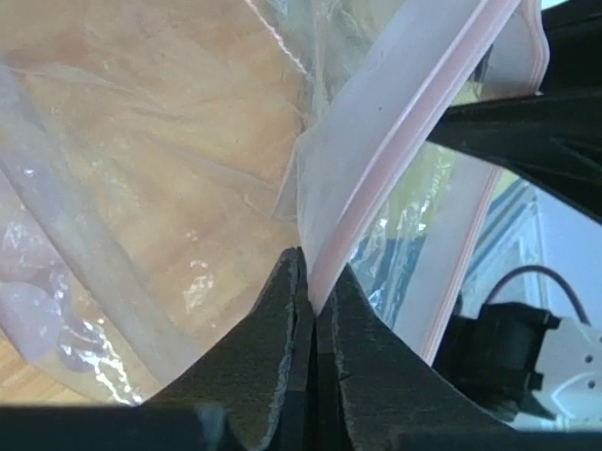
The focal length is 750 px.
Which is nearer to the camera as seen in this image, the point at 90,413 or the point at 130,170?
the point at 90,413

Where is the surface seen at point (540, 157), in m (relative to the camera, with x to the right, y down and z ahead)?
(0.071, -0.020, 0.222)

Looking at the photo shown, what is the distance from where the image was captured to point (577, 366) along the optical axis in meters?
0.541

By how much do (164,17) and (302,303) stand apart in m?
0.342

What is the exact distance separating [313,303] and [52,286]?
303 millimetres

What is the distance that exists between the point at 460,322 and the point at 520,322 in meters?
0.061

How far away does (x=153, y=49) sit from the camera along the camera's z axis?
418 millimetres

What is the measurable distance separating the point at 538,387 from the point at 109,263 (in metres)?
0.326

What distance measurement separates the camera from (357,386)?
0.081m

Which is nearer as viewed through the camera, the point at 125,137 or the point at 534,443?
the point at 534,443

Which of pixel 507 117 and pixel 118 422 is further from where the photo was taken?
pixel 507 117

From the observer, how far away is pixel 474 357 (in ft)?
1.943

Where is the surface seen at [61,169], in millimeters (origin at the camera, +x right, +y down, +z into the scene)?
(-123, -29, 387)

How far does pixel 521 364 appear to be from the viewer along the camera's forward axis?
564mm

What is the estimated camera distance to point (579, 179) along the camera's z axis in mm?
228

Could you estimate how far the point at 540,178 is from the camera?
229 mm

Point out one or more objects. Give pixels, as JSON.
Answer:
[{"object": "zipper", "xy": [432, 103]}]

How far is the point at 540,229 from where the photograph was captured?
0.900 meters
